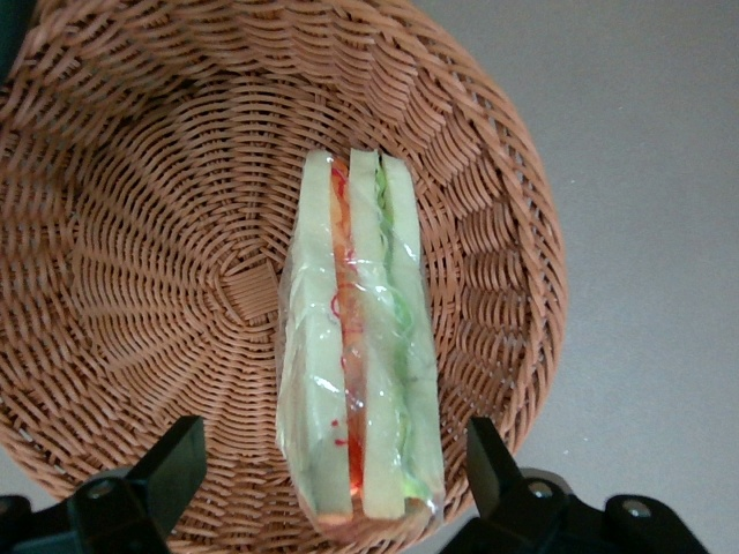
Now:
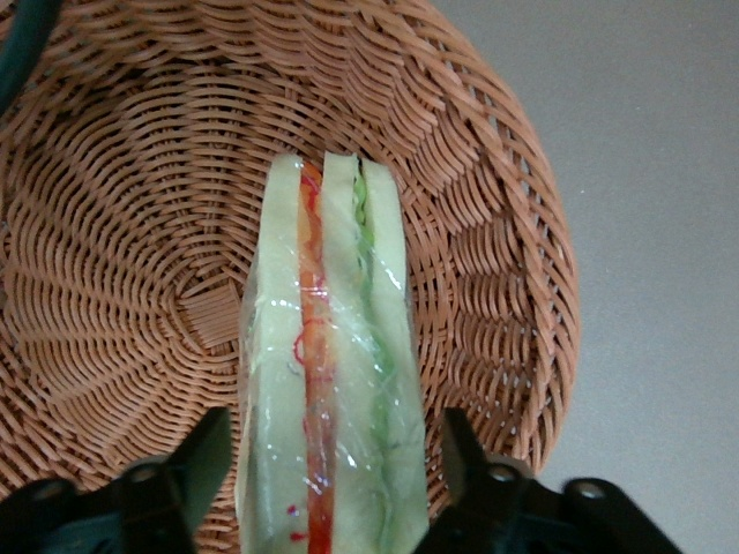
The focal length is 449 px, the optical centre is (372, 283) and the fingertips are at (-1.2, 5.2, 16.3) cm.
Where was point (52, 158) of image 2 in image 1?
[115, 157]
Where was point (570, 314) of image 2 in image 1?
[559, 282]
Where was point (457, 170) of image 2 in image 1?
[463, 162]
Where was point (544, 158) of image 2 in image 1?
[535, 152]
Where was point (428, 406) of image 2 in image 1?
[439, 370]
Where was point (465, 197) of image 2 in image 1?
[470, 186]
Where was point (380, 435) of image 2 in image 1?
[401, 372]
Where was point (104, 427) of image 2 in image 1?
[155, 391]
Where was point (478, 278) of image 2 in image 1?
[481, 256]
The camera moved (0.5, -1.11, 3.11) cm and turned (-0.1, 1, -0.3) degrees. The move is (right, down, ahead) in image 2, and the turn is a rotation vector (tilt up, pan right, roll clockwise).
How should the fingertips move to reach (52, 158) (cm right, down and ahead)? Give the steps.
In image 1: (115, 157)
Lens distortion: small
Corrected for the turn = (115, 157) rotated by (0.1, -1, 0.3) degrees = (105, 153)
Shift in x = 105 - 52 = 53 px
Pixels from centre = 105 - 372 = -267 px
Depth = (focal length * move right - pixels from centre * move ahead) / shift = (449 * 0.5 - (-267) * 3.11) / 53 = (224.5 - (-830.37)) / 53 = 1054.87 / 53 = 19.9 cm
Right of the camera = (x - centre x) * depth / focal length = (52 - 372) * 19.9 / 449 = -14.2 cm
Down from the camera = (y - centre y) * depth / focal length = (158 - 283) * 19.9 / 449 = -5.5 cm
From the fingertips = (right, down, depth) - fingertips = (-14.2, -5.5, 19.9) - (-1.2, 5.2, 16.3) = (-13.0, -10.7, 3.6) cm
Between the fingers? no
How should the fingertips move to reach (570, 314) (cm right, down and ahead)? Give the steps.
In image 1: (559, 282)
Lens distortion: small
Corrected for the turn = (559, 282) rotated by (0.1, -1, 0.3) degrees = (550, 282)
Shift in y = 282 - 314 = -32 px
Pixels from centre = 282 - 283 = -1 px
Depth = (focal length * move down - pixels from centre * move ahead) / shift = (449 * (-1.11) - (-1) * 3.11) / (-32) = (-498.39 - (-3.11)) / (-32) = -495.28 / (-32) = 15.5 cm
Right of the camera = (x - centre x) * depth / focal length = (570 - 372) * 15.5 / 449 = 6.8 cm
Down from the camera = (y - centre y) * depth / focal length = (314 - 283) * 15.5 / 449 = 1.1 cm
From the fingertips = (right, down, depth) - fingertips = (6.8, 1.1, 15.5) - (-1.2, 5.2, 16.3) = (8.0, -4.1, -0.8) cm
Between the fingers? no
